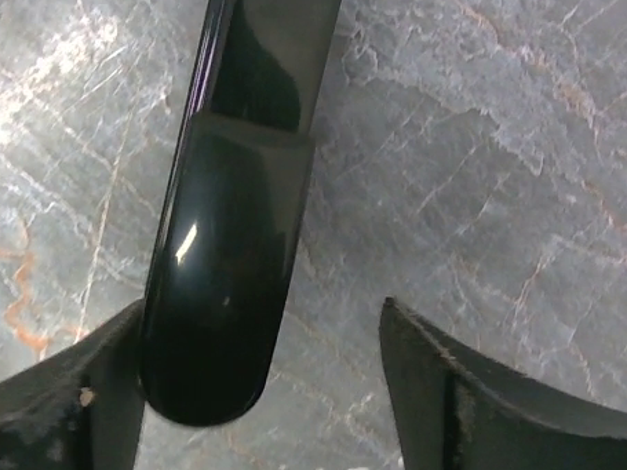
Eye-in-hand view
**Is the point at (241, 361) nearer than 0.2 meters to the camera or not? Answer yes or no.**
Yes.

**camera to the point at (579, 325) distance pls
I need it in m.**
Approximately 0.185 meters.

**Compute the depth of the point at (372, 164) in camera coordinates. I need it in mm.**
Approximately 162 millimeters.

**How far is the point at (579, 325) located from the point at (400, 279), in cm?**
Approximately 6.5 centimeters.

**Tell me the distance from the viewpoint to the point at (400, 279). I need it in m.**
Approximately 0.171 meters.

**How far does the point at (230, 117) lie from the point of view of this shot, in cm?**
Approximately 10.7 centimeters.

